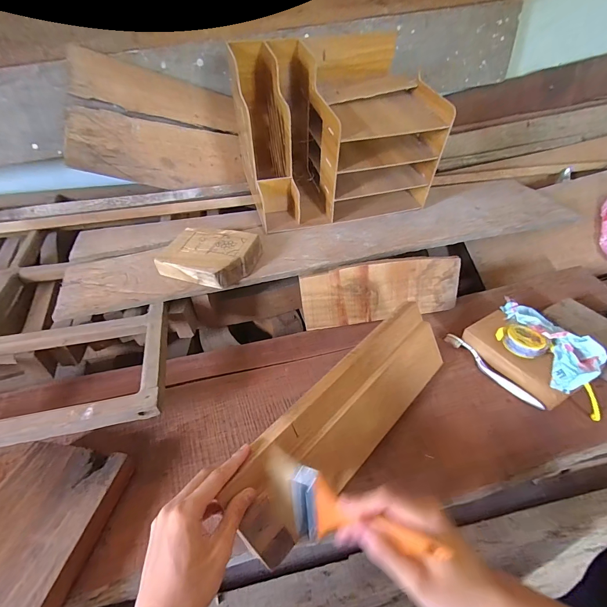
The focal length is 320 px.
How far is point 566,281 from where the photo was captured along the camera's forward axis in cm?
70.9

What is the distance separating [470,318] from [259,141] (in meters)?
0.632

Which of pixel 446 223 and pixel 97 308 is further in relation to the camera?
pixel 446 223

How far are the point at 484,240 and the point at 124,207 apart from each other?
892 mm

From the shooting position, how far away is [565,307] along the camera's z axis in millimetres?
614

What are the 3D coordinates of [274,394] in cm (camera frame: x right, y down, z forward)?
(-4.9, 15.5, 55.3)

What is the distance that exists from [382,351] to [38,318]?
0.612 m

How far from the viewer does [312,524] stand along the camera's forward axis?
0.340m

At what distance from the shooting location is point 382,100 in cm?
67.4

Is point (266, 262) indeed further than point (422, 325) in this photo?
Yes

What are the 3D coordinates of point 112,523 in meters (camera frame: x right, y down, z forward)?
(-0.243, 0.281, 0.415)

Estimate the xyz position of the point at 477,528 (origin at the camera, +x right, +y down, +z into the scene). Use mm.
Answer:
(237, 306, 442)

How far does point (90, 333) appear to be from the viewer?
0.542 metres

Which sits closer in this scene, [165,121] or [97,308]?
[97,308]

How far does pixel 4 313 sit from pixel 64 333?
189 mm

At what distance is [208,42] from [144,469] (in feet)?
2.986

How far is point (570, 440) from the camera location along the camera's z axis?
469 mm

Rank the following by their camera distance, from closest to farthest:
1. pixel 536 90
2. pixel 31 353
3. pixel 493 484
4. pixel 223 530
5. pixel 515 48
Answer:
pixel 223 530, pixel 493 484, pixel 31 353, pixel 515 48, pixel 536 90

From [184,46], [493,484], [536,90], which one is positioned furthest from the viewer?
[536,90]

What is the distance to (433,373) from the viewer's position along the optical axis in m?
0.541

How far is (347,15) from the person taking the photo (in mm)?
799

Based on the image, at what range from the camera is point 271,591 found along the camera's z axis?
412 mm
